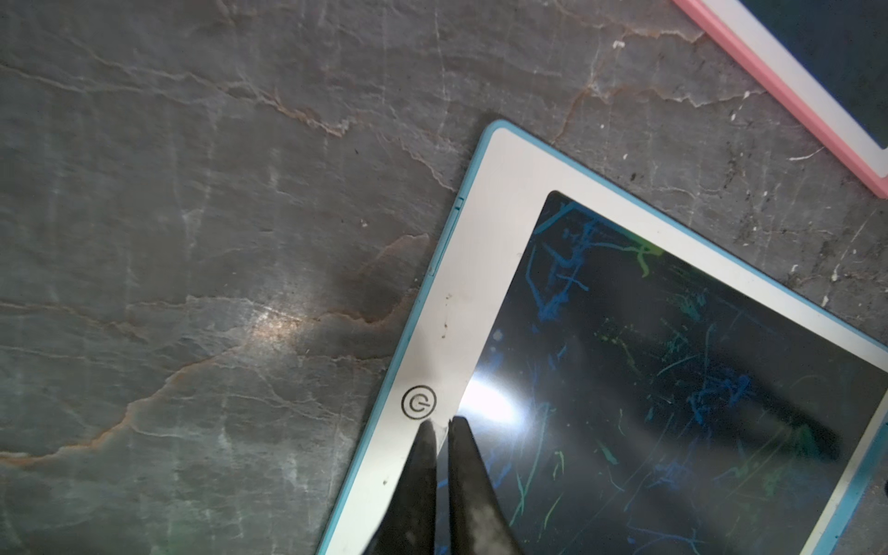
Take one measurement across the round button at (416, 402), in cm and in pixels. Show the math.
True size ≈ 1.3 cm
Edge pixels: (401, 402), (436, 402)
Size in pixels = 436 - 401 = 35 px
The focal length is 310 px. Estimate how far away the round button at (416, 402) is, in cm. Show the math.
Depth = focal length * true size / size in pixels = 310 * 1.3 / 35 = 11.5 cm
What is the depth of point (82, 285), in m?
0.092
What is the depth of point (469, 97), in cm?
10.6
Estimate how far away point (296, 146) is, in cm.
9.8
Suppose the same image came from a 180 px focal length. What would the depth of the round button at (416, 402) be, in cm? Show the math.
Depth = focal length * true size / size in pixels = 180 * 1.3 / 35 = 6.7 cm
